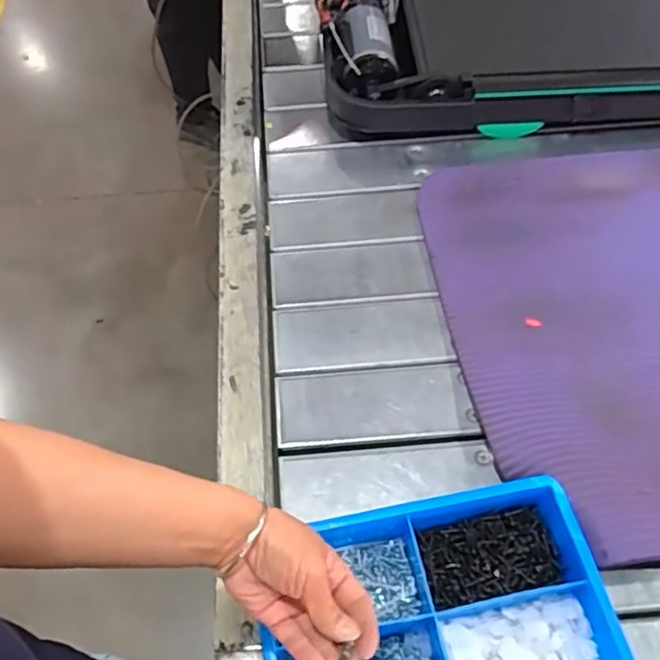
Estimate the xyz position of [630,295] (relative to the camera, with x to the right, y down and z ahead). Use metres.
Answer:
(0.374, -0.042, 0.804)

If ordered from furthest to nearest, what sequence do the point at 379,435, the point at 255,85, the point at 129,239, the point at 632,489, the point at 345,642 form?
the point at 129,239, the point at 255,85, the point at 379,435, the point at 632,489, the point at 345,642

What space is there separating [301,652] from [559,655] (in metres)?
0.26

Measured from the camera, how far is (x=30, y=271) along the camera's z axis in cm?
172.3

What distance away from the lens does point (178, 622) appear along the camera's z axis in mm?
1318

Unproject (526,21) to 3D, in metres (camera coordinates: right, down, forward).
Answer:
(0.356, -0.561, 1.196)

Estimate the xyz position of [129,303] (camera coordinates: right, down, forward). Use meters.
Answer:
(-0.524, -0.067, 1.653)

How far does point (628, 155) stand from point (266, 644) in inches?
32.52

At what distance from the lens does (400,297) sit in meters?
0.83

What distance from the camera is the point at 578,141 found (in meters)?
0.98

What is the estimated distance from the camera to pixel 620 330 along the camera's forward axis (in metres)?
0.78

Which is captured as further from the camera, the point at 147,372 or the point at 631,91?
the point at 147,372

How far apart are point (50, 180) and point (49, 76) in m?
0.46

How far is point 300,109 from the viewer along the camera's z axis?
103.8 centimetres

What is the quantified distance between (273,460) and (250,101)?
2.006 ft

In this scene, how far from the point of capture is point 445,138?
0.99 metres

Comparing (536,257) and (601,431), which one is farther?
(536,257)

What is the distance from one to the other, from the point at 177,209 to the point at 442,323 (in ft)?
3.98

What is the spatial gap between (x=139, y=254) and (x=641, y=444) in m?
1.42

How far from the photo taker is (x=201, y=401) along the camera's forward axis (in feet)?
4.88

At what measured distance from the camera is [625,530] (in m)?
0.60

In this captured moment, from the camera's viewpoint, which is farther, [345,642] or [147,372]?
[147,372]

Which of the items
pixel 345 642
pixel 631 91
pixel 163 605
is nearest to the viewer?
pixel 345 642
